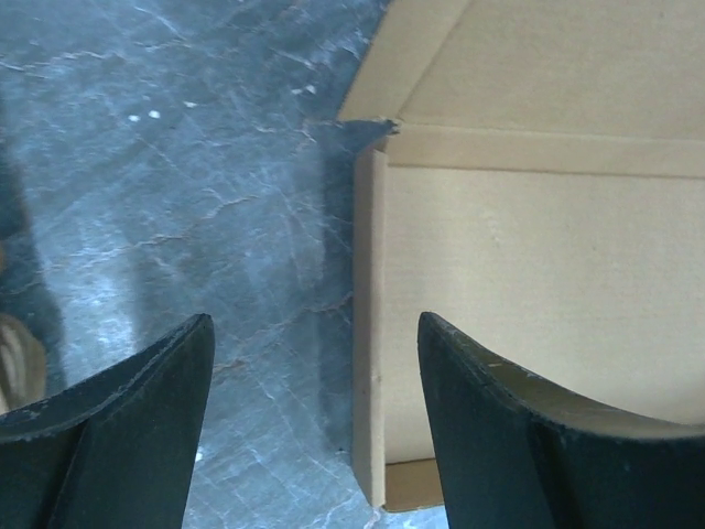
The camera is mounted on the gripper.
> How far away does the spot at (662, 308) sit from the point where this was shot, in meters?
It's about 0.25 meters away.
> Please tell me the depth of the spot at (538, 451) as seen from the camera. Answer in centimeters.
7 centimeters.
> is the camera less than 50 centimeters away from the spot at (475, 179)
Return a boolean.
True
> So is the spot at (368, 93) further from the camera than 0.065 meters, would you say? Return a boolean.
True
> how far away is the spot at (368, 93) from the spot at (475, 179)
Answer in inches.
3 inches
